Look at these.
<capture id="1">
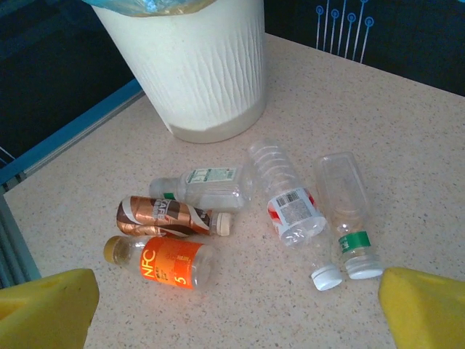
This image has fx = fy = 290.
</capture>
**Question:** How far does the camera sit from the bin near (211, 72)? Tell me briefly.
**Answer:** The depth is 409 mm.

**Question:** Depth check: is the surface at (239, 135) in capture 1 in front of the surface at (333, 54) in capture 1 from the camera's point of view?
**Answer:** yes

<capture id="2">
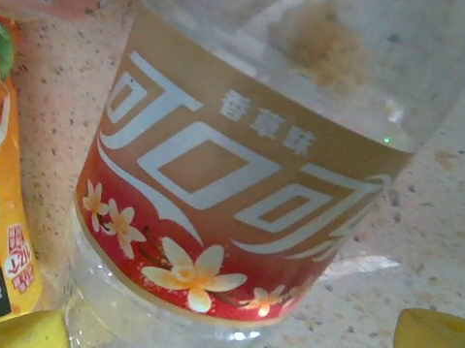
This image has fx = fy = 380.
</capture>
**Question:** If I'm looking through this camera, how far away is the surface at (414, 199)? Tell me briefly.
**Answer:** That's 107 mm.

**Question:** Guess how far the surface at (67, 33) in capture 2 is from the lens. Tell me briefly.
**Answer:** Maybe 131 mm.

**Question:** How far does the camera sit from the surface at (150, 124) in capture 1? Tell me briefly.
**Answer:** Somewhere near 607 mm.

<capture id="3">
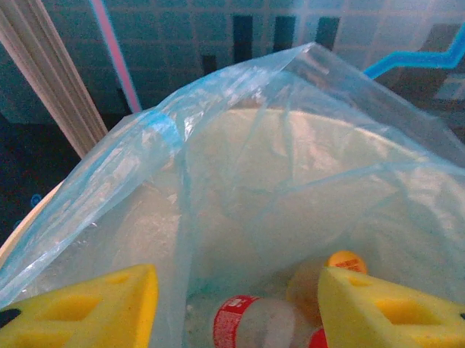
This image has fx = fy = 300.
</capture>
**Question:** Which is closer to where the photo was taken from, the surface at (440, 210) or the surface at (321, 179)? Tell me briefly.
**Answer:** Should be the surface at (440, 210).

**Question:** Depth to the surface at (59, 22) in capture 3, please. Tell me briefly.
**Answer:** Maybe 318 mm.

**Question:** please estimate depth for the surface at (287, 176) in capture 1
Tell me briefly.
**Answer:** Roughly 390 mm.

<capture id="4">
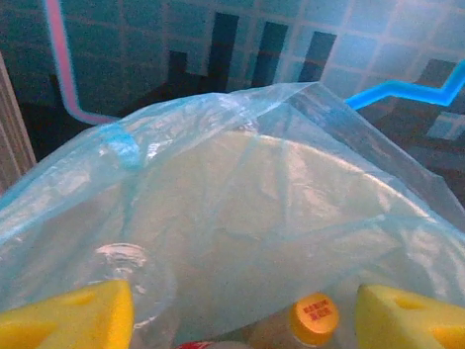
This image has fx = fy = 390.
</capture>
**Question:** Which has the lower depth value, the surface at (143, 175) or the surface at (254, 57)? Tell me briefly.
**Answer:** Closer: the surface at (143, 175)

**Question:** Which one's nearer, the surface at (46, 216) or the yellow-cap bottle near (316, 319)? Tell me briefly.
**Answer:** I'd say the surface at (46, 216).

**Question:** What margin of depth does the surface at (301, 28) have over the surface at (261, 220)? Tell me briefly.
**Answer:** Close to 80 mm.

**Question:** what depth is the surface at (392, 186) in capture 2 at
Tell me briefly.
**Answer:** 108 mm from the camera.

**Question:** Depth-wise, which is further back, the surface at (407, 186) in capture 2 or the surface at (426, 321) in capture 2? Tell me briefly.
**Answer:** I'd go with the surface at (407, 186) in capture 2.

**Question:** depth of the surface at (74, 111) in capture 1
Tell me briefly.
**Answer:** Estimated at 686 mm.

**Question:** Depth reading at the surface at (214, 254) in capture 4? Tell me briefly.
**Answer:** Close to 266 mm.

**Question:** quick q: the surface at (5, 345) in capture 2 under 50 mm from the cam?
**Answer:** no

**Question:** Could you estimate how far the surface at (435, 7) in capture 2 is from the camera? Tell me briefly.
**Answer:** Roughly 94 mm from the viewpoint.

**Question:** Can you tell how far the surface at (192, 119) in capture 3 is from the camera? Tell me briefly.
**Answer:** 170 mm, roughly.

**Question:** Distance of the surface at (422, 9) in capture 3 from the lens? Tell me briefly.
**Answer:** It's 272 mm away.

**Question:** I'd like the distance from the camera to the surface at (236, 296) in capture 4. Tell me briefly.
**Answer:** 276 mm or so.

